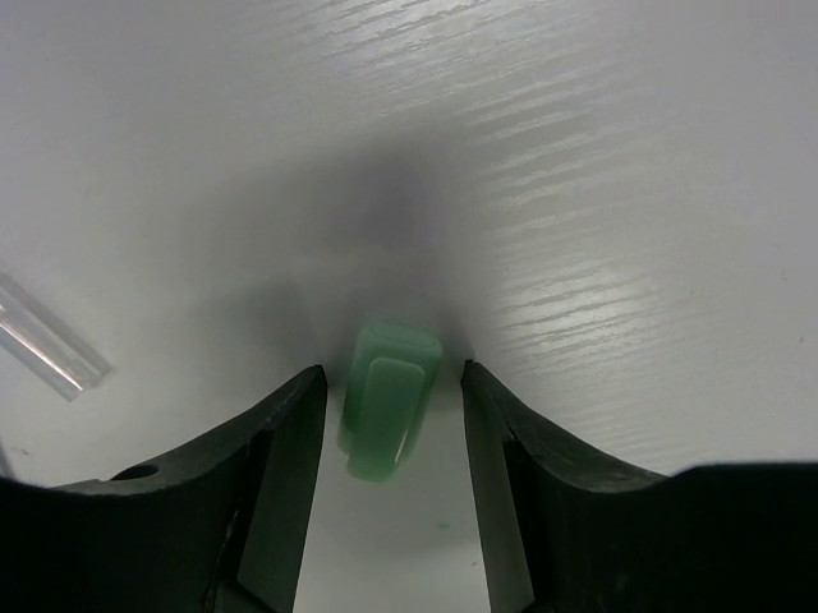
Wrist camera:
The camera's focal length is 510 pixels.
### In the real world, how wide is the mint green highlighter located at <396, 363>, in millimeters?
22 mm.

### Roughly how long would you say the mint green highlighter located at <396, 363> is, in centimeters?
4.7 cm.

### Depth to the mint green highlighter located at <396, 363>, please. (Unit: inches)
5.3 in.

